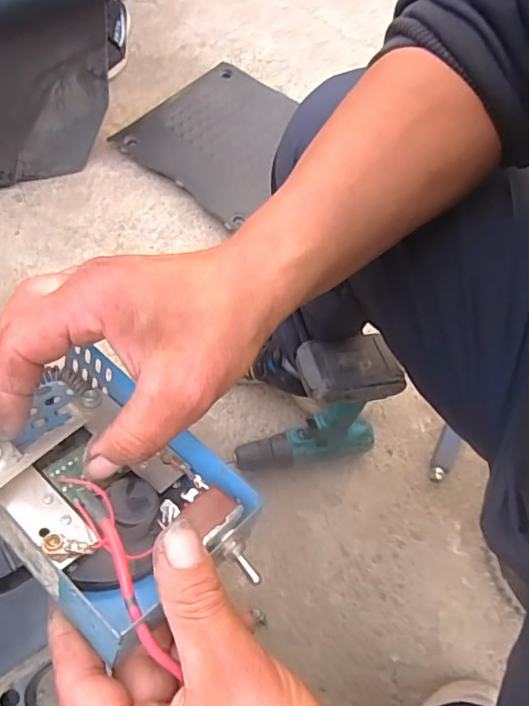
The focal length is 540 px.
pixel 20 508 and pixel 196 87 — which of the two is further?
pixel 196 87

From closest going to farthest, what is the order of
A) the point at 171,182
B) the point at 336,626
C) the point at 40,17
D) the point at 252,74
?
the point at 336,626 < the point at 40,17 < the point at 171,182 < the point at 252,74

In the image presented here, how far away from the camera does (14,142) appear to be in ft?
2.855

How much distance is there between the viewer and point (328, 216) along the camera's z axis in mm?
263

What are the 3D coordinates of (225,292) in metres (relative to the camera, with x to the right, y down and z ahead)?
(-0.018, -0.027, 0.240)

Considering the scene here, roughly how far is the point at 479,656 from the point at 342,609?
160mm

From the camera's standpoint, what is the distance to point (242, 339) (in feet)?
0.791

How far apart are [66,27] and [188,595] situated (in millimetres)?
809

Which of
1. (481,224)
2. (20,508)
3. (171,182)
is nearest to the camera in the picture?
(20,508)

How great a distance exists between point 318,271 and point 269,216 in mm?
36

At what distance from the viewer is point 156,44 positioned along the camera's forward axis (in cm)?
113.8

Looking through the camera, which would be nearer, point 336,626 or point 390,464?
point 336,626

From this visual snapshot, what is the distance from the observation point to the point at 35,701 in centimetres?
30.9

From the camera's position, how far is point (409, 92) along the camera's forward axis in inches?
11.32

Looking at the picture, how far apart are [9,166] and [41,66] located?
18.8 cm

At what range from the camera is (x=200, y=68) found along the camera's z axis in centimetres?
108.8

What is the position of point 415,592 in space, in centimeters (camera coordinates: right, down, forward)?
(17.9, 28.6, 65.5)

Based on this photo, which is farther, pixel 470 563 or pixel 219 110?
pixel 219 110

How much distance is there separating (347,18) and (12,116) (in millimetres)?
736

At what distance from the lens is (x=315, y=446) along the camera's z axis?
68.7 centimetres

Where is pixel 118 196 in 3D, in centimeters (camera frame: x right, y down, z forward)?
(-25.6, -27.2, 93.1)

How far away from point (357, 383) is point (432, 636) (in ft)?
1.039

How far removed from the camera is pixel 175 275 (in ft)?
0.771
